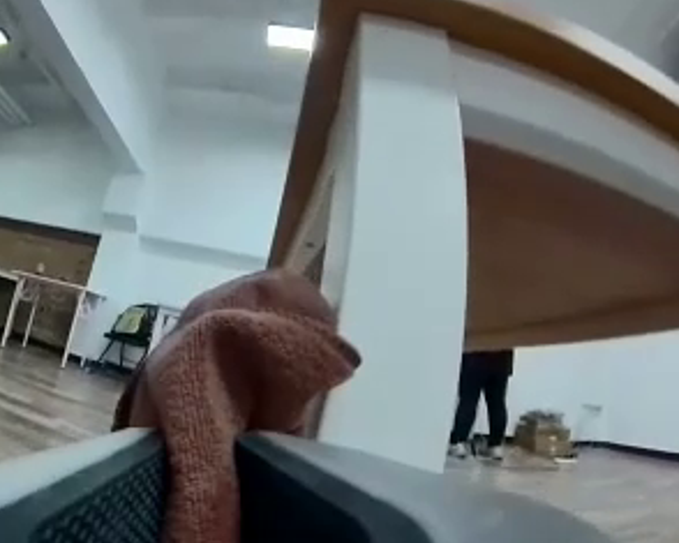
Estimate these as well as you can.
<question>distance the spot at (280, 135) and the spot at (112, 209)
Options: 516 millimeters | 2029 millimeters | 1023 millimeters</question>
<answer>2029 millimeters</answer>
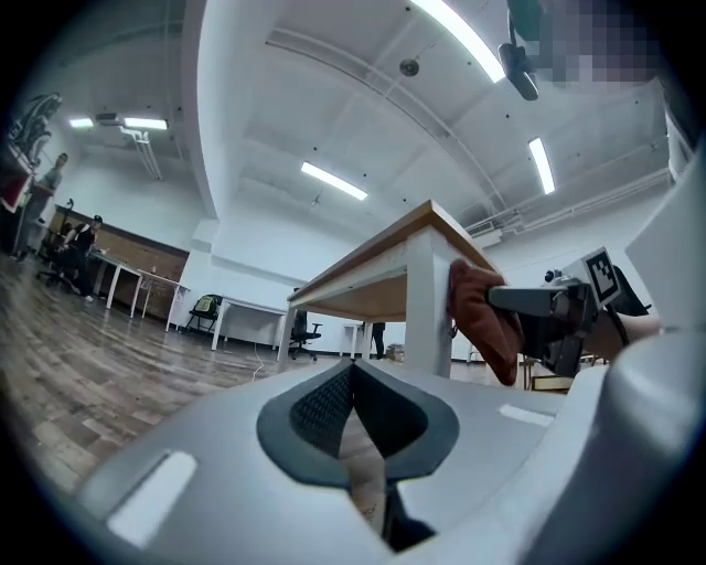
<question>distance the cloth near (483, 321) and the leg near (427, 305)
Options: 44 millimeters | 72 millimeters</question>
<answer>72 millimeters</answer>
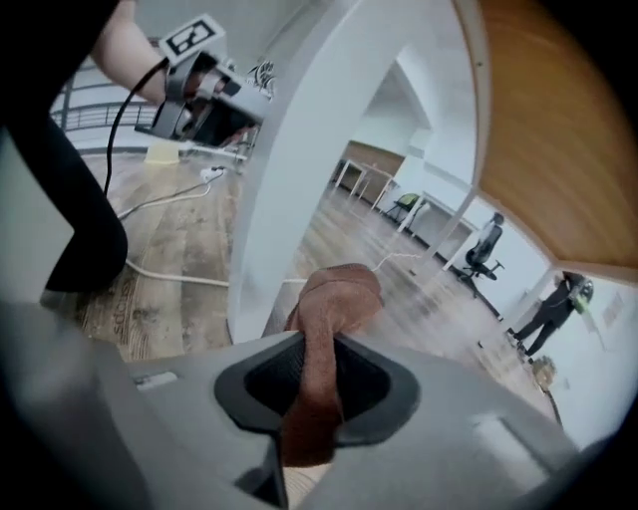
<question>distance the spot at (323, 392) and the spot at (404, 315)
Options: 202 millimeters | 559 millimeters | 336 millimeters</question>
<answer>559 millimeters</answer>
